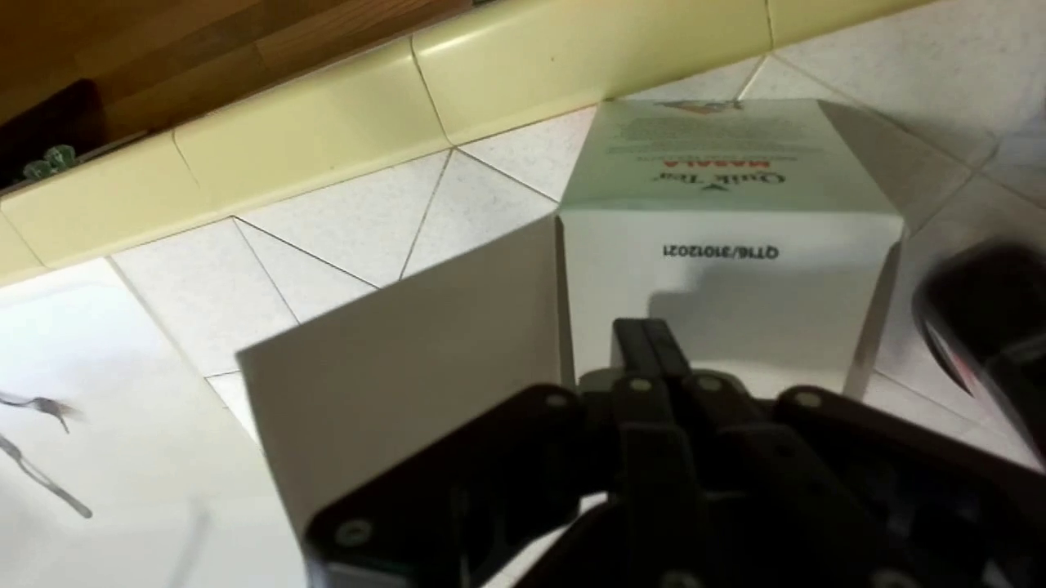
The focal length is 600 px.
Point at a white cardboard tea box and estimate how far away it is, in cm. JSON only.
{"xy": [731, 219], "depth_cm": 16.6}
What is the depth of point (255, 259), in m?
0.378
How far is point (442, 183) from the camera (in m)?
0.323
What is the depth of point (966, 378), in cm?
26.5
